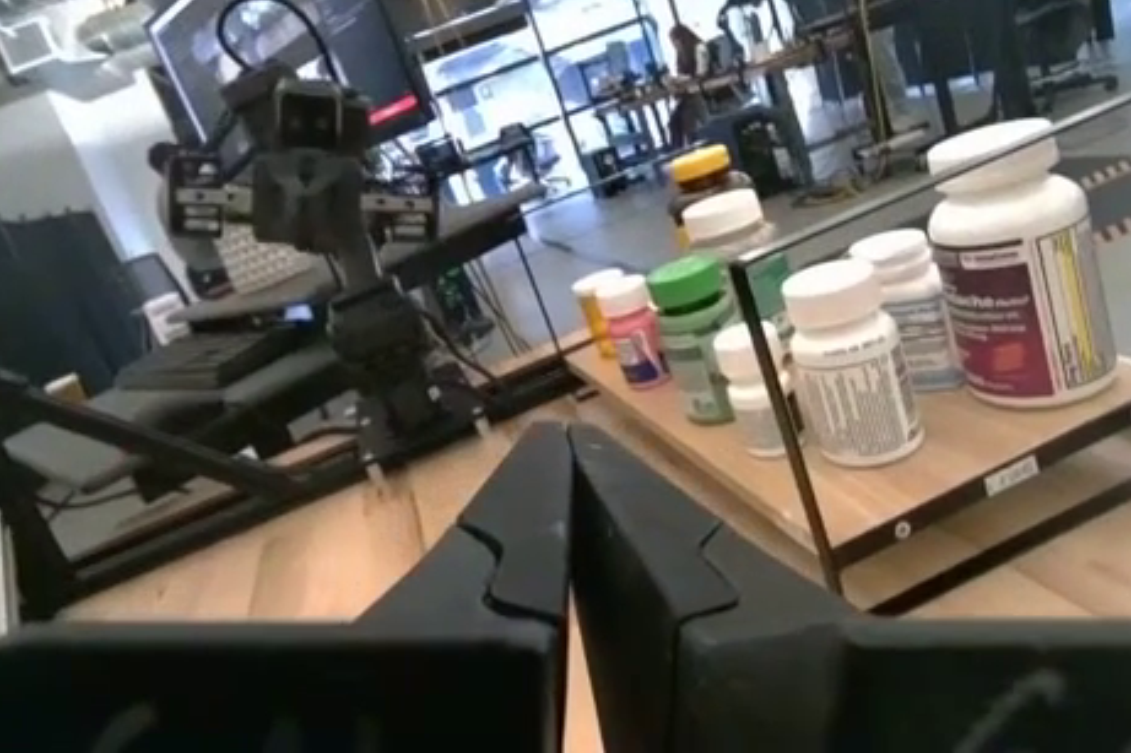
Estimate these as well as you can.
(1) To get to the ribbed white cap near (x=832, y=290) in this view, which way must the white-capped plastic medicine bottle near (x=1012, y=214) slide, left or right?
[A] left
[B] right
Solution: [A]
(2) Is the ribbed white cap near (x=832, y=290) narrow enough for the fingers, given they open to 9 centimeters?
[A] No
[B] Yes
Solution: [B]
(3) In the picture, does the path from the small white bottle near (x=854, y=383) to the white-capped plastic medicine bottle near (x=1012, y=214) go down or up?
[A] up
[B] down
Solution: [A]
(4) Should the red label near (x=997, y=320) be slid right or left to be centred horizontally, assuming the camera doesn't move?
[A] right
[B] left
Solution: [B]
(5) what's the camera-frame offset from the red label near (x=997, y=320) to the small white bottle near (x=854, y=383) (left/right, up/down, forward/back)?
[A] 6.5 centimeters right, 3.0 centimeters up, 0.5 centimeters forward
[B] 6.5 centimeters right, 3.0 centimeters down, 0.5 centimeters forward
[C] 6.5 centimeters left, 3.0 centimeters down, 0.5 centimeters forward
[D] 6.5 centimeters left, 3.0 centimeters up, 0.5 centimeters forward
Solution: [C]
